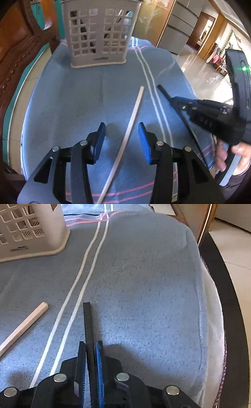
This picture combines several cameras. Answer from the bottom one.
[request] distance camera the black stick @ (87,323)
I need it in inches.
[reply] Looks like 5.3in.
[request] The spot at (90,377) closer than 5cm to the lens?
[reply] No
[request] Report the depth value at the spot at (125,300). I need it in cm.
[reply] 15.1cm or so.
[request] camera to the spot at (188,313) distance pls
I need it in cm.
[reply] Approximately 14.3cm.
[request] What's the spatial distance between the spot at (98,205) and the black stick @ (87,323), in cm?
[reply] Best guess: 21.6cm.
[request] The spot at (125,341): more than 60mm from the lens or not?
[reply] Yes
